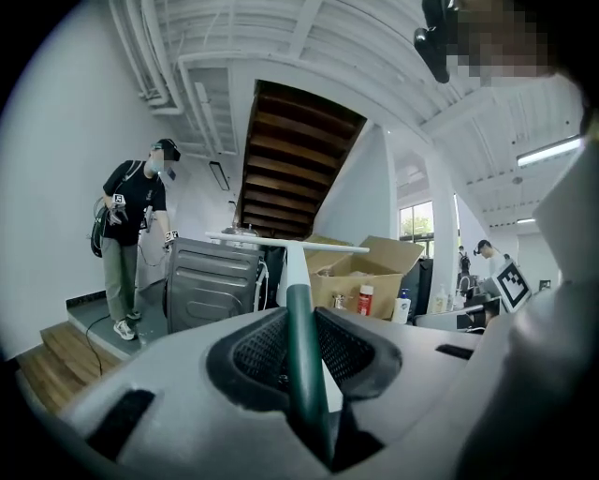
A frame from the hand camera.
Question: What depth would a depth sensor at the camera report for point column 267, row 225? Answer in a sentence.
Answer: Measured from the camera, point column 267, row 225 is 2.65 m away.

Question: distance camera point column 342, row 157
Answer in a sentence.
Answer: From the lens, point column 342, row 157 is about 1.73 m away.

Question: How far are point column 404, row 307 and point column 351, row 316 from each other? Answer in a sentence.
Answer: The 3D distance between point column 404, row 307 and point column 351, row 316 comes to 0.83 m.

Question: How far off is point column 342, row 157 from point column 179, row 186? Answer in a sentence.
Answer: Point column 342, row 157 lies at a distance from point column 179, row 186 of about 2.78 m.

Question: I want to know how far point column 365, row 223 is from the camera. Answer in a sentence.
Answer: Along the camera's viewing axis, point column 365, row 223 is 1.38 m out.

Question: Point column 404, row 307 or point column 351, row 316: which one is farther away from the camera? Answer in a sentence.
Answer: Of point column 404, row 307 and point column 351, row 316, the camera is farther from point column 404, row 307.

Question: What's the depth of point column 362, row 147 in this frame? Answer in a sentence.
Answer: The z-distance from the camera to point column 362, row 147 is 1.56 m.

